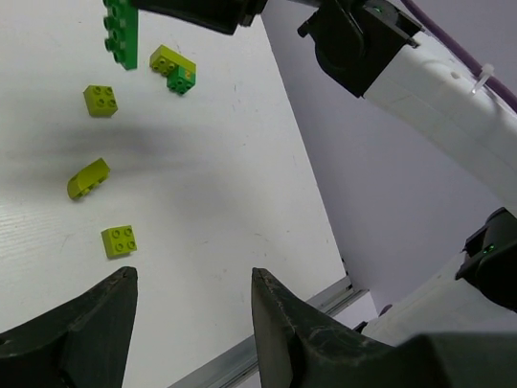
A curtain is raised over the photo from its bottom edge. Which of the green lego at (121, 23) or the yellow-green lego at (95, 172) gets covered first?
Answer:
The yellow-green lego
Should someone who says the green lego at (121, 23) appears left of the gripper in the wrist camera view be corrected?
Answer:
No
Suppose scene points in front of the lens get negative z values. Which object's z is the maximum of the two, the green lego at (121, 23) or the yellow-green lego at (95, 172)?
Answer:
The green lego
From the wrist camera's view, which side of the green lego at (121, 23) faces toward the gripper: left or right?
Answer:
Right
